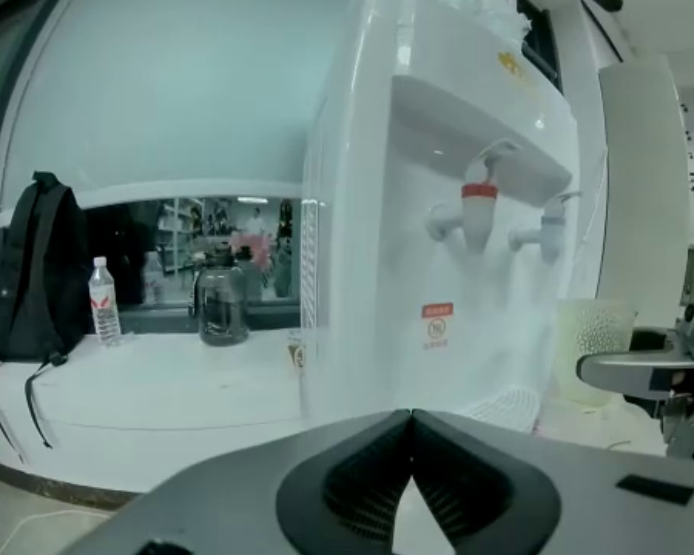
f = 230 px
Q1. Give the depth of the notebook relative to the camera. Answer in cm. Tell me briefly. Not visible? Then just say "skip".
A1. skip

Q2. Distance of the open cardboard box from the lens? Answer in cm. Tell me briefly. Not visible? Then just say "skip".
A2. skip

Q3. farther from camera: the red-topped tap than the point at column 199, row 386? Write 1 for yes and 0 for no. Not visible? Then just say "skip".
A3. 0.

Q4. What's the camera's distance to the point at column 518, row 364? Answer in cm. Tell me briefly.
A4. I'd say 23.2 centimeters.

